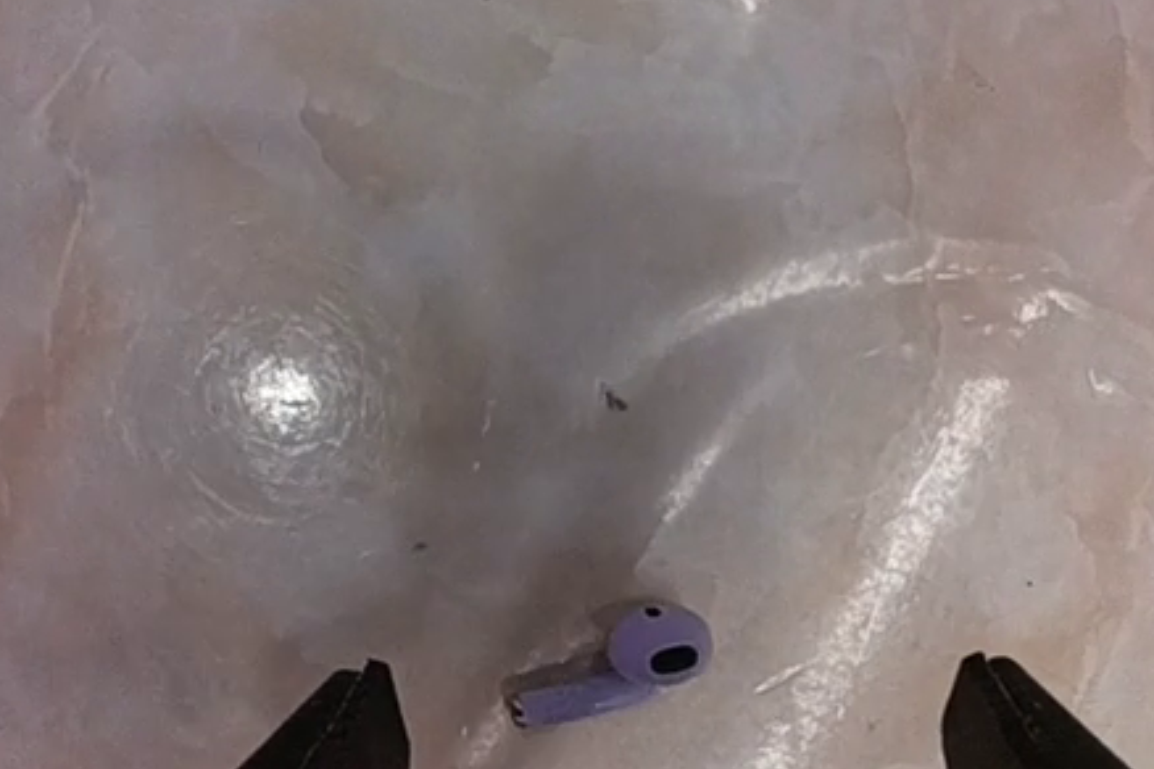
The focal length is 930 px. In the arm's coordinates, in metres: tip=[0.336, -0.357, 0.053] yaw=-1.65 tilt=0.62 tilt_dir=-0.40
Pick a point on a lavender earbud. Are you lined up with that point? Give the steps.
Lavender earbud: at (662, 641)
Spot straight below the gripper: (616, 628)
Gap right in the image ≈ 0.006 m
Gap up in the image ≈ -0.003 m
Image right, in the arm's axes = (cos(yaw), sin(yaw)) = (cos(-1.65), sin(-1.65)) = (-0.079, -0.997)
Image up, in the arm's axes = (-sin(yaw), cos(yaw)) = (0.997, -0.079)
Move = gap right · image right + gap up · image up = 0.006 · (-0.079, -0.997) + (-0.003) · (0.997, -0.079) = (-0.003, -0.006) m
Goal = tip + move = (0.336, -0.357) + (-0.003, -0.006) = (0.333, -0.363) m
Length of the move = √((-0.003)² + (-0.006)²) = 0.007 m
Lined up (within 0.02 m)? 0.007 < 0.02, so yes
